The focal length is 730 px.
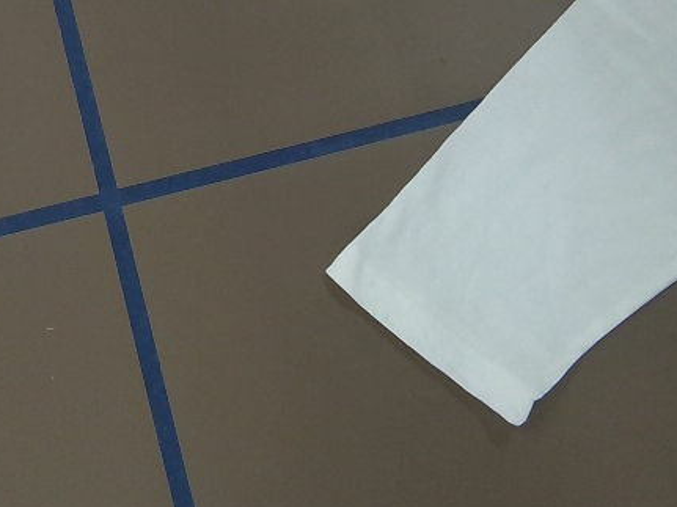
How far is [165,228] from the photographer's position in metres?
0.393

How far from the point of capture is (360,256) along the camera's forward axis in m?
0.404

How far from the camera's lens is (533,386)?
40.8cm

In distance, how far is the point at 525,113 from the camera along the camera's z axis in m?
0.430

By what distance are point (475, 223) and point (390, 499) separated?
0.156 meters

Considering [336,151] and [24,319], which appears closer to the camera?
[24,319]

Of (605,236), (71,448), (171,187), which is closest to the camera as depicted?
(71,448)

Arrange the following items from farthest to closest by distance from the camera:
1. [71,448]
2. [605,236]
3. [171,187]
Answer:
[605,236] → [171,187] → [71,448]

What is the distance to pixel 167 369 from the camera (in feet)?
1.256

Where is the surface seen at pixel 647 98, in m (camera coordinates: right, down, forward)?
(0.182, -0.092, 0.442)

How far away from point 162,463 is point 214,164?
0.162m

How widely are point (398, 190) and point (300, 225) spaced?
0.194 ft

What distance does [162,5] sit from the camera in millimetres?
410

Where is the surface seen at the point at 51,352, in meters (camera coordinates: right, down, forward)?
(-0.151, 0.052, 0.376)

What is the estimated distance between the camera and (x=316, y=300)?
15.72 inches

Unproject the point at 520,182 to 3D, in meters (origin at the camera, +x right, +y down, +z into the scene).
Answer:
(0.103, -0.040, 0.424)

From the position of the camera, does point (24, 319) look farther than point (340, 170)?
No

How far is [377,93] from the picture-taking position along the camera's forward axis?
42.2 cm

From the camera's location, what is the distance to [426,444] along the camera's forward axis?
0.396 metres

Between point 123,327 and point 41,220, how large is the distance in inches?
2.89

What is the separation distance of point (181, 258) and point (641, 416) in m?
0.264

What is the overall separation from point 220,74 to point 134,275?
124 mm

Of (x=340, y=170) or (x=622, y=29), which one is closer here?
(x=340, y=170)
